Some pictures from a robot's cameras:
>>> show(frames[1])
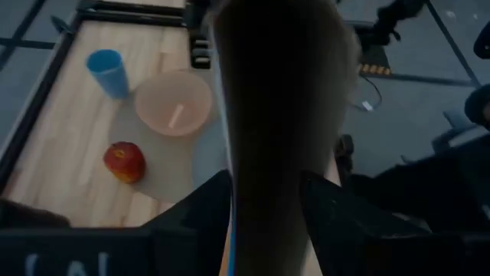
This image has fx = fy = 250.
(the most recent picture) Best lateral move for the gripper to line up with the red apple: left.
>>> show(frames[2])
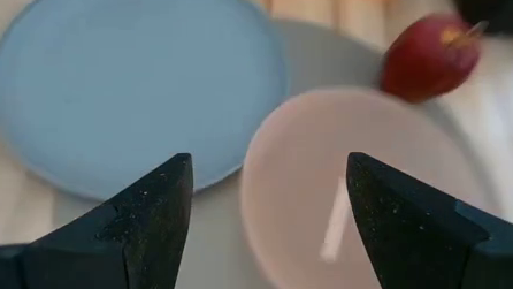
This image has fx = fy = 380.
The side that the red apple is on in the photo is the right.
